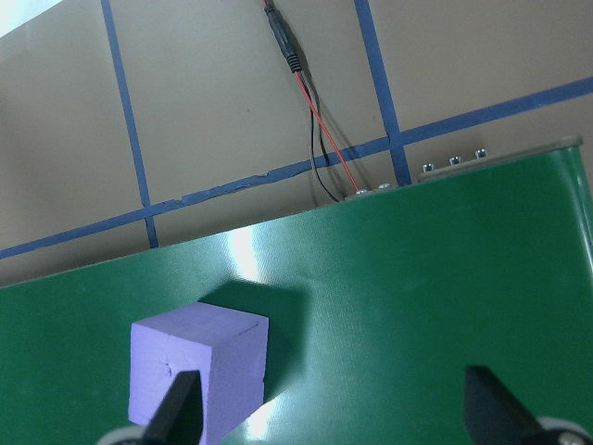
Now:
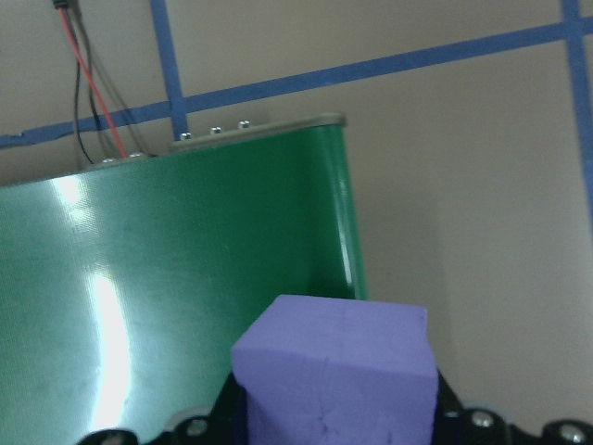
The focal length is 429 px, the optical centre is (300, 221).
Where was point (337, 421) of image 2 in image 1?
out of view
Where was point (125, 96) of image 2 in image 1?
[349, 136]
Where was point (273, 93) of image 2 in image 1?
[486, 119]
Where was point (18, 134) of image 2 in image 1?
[264, 174]
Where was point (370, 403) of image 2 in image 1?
out of view
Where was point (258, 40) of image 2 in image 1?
[468, 74]
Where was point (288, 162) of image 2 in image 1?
[530, 184]
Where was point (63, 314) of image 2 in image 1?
[331, 317]
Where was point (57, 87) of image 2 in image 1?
[294, 134]
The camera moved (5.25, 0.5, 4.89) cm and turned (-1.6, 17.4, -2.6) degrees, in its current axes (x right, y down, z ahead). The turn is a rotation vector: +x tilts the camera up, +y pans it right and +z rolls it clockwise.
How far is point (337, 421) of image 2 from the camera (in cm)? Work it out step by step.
Same point in image 1: out of view, so can't triangulate
Depth by eye ≈ 12.8 cm
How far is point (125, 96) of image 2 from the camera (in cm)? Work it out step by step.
Same point in image 1: (349, 136)
Lens distortion: small
Without the rotation = (349, 136) rotated by (1.6, -17.4, 2.6) degrees = (222, 122)
Disparity in x = 222 − 125 = 97 px
Pixels from centre = 222 − 300 = -78 px
Depth = (focal length × move right − pixels from centre × move ahead) ÷ disparity = (429 × 5.25 − (-78) × 4.89) ÷ 97 = (2252.25 − (-381.42)) ÷ 97 = 2633.67 ÷ 97 = 27.2 cm
